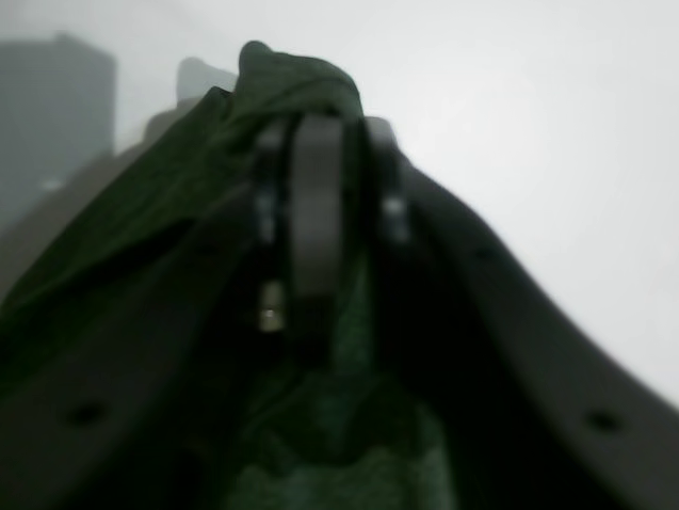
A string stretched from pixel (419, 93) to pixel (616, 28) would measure 7 cm.
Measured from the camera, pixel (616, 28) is 18 cm away.
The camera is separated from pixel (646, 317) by 20 cm.
